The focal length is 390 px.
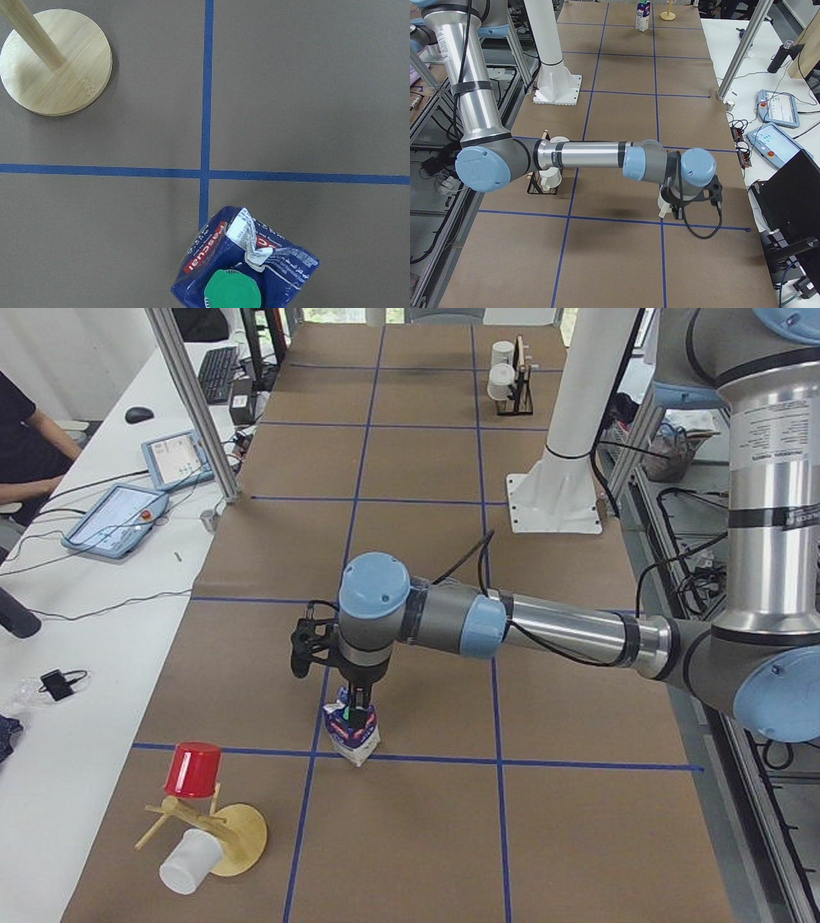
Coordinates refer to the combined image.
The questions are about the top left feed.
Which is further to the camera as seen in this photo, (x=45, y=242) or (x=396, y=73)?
(x=396, y=73)

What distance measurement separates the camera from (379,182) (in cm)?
43.7

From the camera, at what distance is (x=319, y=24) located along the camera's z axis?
47.3cm

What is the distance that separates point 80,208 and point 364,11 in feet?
1.314

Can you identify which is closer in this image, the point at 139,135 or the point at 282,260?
the point at 282,260

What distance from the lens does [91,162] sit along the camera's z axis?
43.7 cm

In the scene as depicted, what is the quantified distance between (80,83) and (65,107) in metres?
0.032

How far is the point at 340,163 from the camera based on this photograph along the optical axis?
0.441 m

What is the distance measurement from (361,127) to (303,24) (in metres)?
0.137

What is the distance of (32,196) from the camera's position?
42.9 cm

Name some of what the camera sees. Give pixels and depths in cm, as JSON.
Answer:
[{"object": "milk", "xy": [244, 291], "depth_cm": 22.7}, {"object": "wooden mug tree", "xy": [56, 60], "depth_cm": 42.9}]

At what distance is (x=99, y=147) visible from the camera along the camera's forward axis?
440 millimetres

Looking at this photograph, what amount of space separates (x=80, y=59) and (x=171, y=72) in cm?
10.2

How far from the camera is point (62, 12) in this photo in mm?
457

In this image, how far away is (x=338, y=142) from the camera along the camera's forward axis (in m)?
0.445

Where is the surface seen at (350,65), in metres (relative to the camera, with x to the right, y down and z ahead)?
(0.168, -0.103, 0.464)

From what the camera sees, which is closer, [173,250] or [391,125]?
[173,250]

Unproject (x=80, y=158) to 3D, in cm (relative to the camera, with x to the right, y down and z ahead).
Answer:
(-13.9, 0.5, 43.8)
